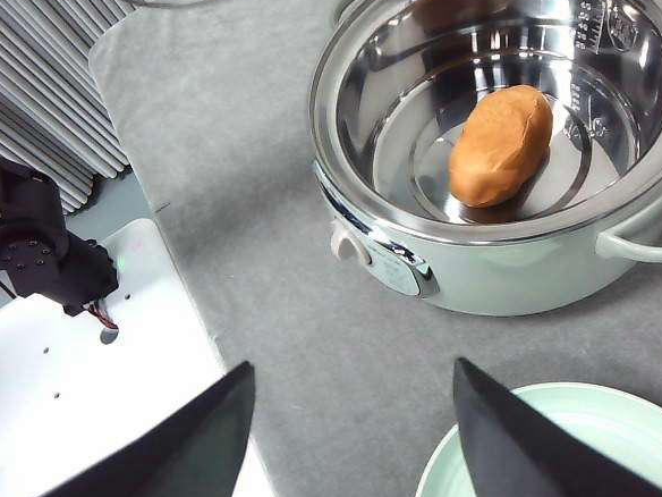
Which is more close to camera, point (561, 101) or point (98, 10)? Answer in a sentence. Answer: The nearer one is point (561, 101).
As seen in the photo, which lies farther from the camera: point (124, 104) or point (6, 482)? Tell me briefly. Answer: Point (124, 104), I'd say.
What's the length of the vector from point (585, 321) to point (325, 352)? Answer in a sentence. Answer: I get 7.7 inches.
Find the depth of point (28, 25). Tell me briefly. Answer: Roughly 50.6 inches.
